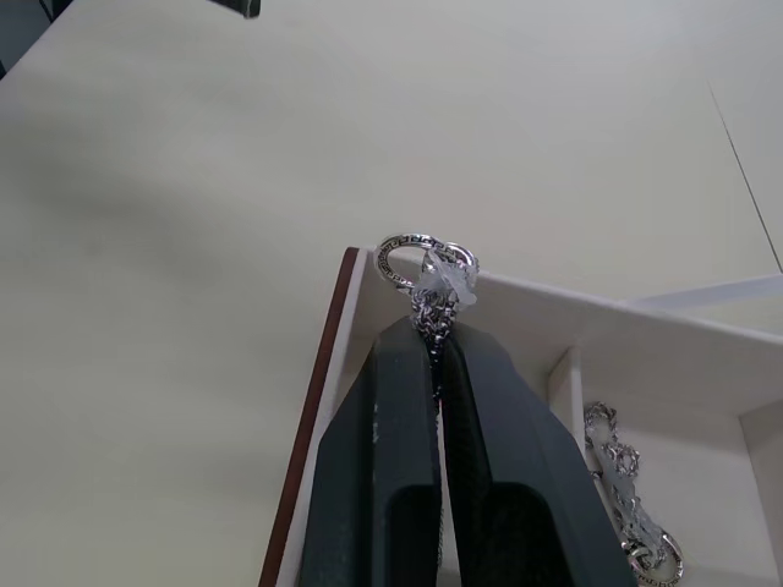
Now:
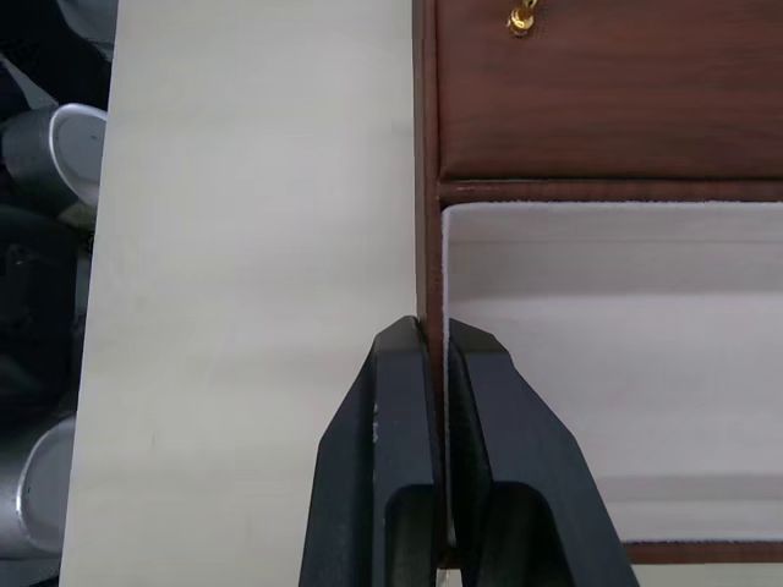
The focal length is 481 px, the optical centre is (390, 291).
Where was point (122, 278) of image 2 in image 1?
out of view
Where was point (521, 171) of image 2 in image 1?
out of view
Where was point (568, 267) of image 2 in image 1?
out of view
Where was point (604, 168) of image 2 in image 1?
out of view
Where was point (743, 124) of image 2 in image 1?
out of view
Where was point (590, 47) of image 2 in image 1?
out of view
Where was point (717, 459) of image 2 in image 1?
out of view
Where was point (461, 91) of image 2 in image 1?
out of view
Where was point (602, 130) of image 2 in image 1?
out of view
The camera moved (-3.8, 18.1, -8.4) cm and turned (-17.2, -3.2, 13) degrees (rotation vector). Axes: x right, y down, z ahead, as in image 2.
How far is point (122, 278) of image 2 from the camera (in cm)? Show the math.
In image 1: out of view, so can't triangulate
Estimated depth ≈ 22.4 cm
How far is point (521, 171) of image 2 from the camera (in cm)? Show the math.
In image 1: out of view, so can't triangulate
Estimated depth ≈ 8.0 cm
